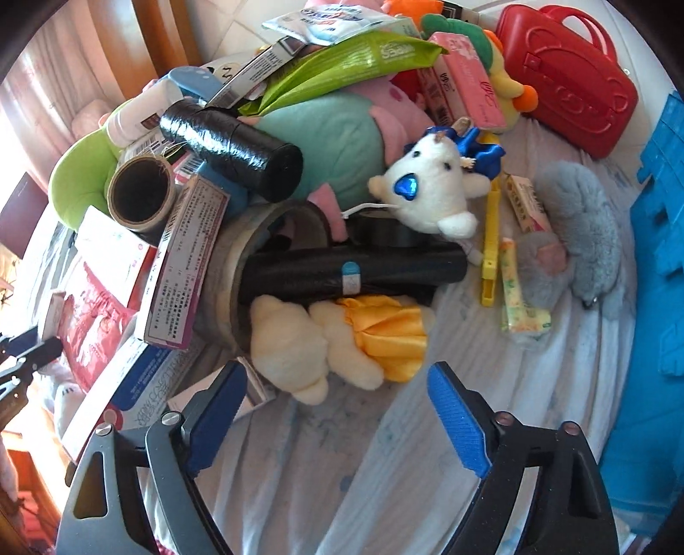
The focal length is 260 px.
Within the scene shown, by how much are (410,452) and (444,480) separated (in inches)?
1.35

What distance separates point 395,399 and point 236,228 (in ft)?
0.46

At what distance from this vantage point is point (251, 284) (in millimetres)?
141

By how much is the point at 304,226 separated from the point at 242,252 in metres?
0.05

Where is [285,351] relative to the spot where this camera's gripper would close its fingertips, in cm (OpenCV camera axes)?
(-2.8, -0.6, 0.3)

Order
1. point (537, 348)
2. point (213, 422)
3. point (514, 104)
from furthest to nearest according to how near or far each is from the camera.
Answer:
1. point (514, 104)
2. point (537, 348)
3. point (213, 422)

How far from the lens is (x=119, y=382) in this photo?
96mm

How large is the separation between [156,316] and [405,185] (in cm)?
14.0

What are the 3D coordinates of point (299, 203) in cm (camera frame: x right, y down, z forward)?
(-2.2, -5.2, 14.9)

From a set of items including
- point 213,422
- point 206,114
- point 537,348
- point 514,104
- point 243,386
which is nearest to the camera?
point 213,422

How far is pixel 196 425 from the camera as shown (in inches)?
2.58

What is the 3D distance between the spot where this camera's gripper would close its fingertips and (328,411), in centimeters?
4.6

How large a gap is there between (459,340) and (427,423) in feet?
0.20

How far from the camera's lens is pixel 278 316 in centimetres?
13.7

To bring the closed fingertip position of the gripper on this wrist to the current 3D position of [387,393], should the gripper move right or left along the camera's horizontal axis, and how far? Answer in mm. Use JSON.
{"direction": "right", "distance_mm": 31}

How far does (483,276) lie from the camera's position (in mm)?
147

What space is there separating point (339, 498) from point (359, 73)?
283mm

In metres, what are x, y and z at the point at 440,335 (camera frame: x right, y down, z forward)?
(0.070, 0.030, 0.169)

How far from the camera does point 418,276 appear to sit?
160 millimetres

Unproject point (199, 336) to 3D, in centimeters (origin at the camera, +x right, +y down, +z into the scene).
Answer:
(-8.8, 2.9, 15.1)

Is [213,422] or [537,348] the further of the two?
[537,348]

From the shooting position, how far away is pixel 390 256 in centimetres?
15.6

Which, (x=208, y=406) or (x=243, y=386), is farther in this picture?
(x=243, y=386)

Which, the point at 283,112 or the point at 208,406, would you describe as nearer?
the point at 208,406

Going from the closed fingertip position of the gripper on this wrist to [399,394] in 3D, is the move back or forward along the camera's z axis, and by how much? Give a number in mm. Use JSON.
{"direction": "forward", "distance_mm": 26}

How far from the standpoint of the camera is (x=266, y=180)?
122 mm

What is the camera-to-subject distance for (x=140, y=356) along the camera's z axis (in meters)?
0.11
